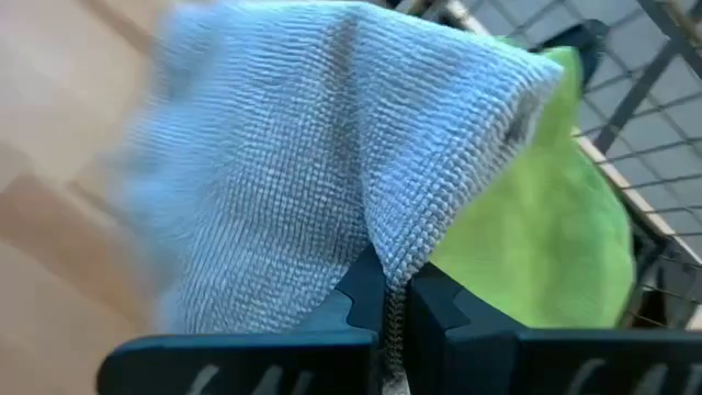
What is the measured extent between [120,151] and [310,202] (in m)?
0.174

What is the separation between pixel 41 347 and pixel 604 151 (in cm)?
41.1

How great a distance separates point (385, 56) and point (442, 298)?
0.065m

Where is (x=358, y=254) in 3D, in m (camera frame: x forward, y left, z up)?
(0.105, -0.001, -0.016)

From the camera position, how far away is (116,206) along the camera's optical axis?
8.64 inches

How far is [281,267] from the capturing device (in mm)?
114

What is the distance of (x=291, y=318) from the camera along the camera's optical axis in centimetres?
11.0

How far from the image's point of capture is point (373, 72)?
100mm

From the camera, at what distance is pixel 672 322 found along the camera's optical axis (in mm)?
299

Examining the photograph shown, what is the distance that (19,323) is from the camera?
0.209 m

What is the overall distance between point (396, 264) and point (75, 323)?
0.757 feet

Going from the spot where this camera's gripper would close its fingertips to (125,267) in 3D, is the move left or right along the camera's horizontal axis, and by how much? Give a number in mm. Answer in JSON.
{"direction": "left", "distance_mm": 153}

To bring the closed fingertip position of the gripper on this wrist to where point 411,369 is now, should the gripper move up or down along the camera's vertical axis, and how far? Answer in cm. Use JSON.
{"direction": "down", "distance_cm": 2.0}

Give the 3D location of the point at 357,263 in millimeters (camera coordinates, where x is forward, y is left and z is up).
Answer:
(89, -1, -16)

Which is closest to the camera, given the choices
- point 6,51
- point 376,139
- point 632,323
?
point 376,139

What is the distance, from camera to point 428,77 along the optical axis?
91 mm

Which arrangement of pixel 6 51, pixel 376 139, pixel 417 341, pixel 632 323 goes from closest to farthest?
pixel 417 341 → pixel 376 139 → pixel 6 51 → pixel 632 323

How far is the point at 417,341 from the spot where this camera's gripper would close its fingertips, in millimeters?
36

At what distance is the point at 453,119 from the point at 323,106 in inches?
1.69

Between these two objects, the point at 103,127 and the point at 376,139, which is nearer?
the point at 376,139

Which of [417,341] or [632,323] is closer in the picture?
[417,341]

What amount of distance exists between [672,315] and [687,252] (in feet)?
0.178

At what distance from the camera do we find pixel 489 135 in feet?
0.269

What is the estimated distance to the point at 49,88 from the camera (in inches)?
8.30

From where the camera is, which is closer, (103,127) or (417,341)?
(417,341)

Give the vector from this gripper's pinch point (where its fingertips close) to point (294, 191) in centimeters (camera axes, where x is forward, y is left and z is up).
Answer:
(0.4, 2.9, 2.1)

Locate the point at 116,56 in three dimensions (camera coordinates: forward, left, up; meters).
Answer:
(0.219, 0.147, 0.088)
